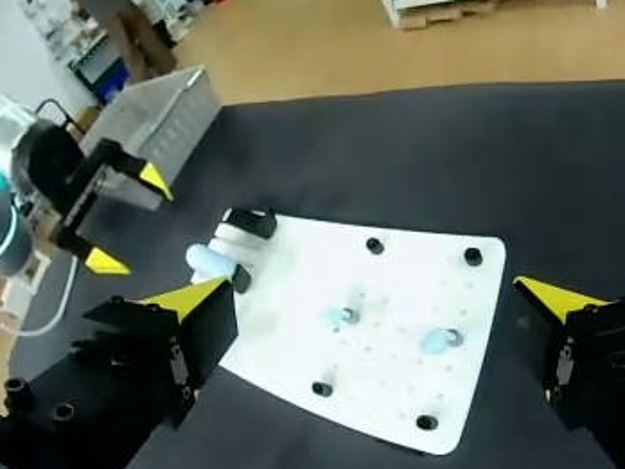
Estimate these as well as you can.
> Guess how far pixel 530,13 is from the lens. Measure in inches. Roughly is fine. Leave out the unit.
53
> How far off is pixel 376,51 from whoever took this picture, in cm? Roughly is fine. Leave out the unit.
176
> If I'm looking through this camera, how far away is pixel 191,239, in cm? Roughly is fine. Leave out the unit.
45
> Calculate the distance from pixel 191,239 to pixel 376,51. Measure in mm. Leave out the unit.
1677
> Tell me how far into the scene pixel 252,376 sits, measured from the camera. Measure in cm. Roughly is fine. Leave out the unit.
31
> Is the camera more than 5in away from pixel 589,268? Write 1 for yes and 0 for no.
1
